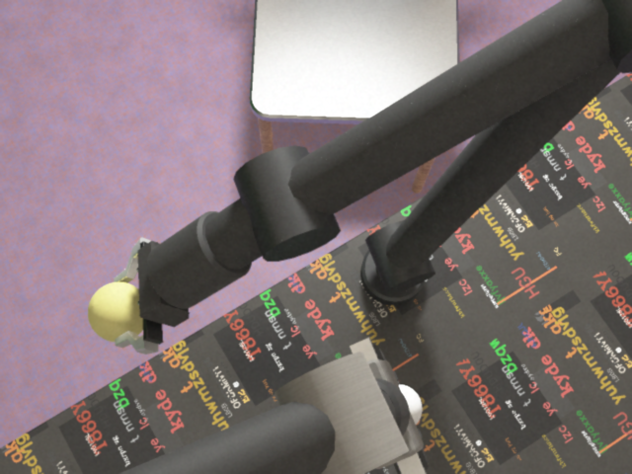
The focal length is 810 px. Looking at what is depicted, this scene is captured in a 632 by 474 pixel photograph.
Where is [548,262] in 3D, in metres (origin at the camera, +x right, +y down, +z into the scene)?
(0.319, 0.035, 1.114)

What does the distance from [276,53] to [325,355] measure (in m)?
0.843

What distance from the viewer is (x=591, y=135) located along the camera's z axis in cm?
116.7

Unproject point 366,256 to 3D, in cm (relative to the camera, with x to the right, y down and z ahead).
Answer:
(6.7, 2.6, 107.7)

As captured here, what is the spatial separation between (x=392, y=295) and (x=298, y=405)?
62.5cm

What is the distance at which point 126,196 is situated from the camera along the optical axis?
210.1 centimetres

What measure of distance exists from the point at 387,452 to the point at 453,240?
70.5 centimetres

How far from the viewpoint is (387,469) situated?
3.392ft

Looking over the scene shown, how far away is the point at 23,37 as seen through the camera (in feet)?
7.296

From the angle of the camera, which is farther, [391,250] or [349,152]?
[391,250]

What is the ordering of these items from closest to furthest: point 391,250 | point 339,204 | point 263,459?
1. point 263,459
2. point 339,204
3. point 391,250

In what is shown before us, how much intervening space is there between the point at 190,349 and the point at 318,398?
2.140 feet

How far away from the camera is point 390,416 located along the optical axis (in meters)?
0.459

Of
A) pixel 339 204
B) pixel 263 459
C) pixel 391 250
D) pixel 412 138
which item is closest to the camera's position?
pixel 263 459

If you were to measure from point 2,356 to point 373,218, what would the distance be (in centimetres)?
98.3

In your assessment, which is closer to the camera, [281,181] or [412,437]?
[412,437]

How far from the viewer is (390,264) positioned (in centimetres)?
98.2

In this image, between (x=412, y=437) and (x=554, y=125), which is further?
(x=554, y=125)

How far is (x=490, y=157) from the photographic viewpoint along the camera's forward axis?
705 mm

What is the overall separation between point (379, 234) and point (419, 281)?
8.3cm

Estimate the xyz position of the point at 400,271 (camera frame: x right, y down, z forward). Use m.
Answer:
(0.102, 0.041, 0.976)

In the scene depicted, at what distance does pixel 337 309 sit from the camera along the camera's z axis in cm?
109.0

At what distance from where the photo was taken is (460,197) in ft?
2.560
